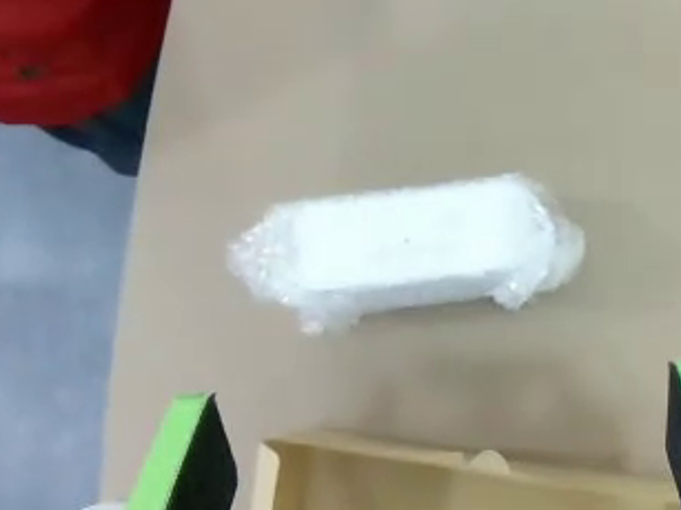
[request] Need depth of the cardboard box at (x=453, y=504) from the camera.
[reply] around 475 mm
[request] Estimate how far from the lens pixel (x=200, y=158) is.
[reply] around 558 mm
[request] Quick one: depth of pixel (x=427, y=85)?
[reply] around 517 mm
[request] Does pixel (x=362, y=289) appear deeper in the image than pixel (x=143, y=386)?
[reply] no
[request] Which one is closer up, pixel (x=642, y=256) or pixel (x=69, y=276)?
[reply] pixel (x=642, y=256)
